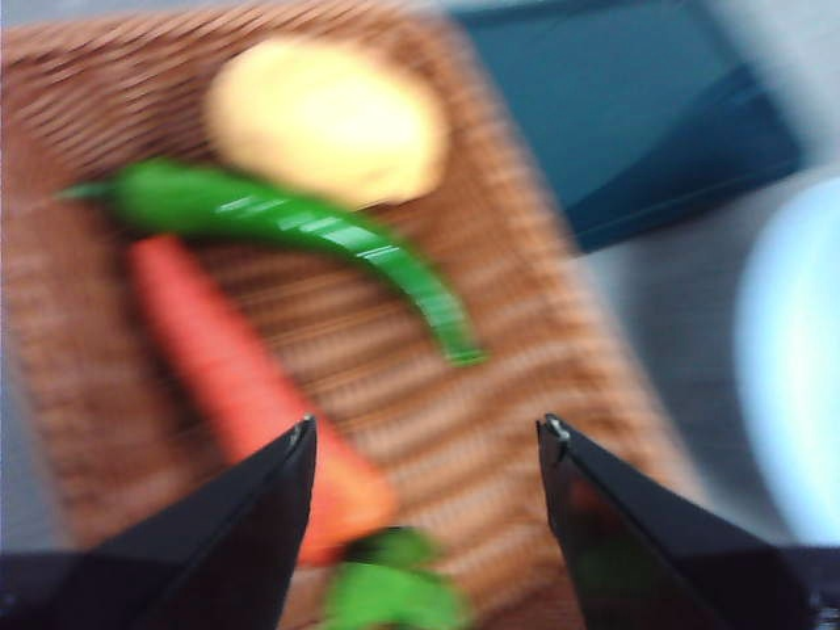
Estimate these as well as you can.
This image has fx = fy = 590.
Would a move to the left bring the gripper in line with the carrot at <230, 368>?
yes
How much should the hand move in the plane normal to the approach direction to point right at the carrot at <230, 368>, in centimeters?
It's 7.4 cm to the left and 2.4 cm down.
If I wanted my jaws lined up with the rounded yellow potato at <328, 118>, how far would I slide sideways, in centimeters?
3.9 cm to the left, roughly.
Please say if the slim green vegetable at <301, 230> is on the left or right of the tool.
Left, I think.
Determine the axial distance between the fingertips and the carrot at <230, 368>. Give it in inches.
Something like 3.4 in.
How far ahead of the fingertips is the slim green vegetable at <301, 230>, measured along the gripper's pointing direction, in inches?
Looks like 5.2 in.
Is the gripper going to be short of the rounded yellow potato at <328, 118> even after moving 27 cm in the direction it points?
no
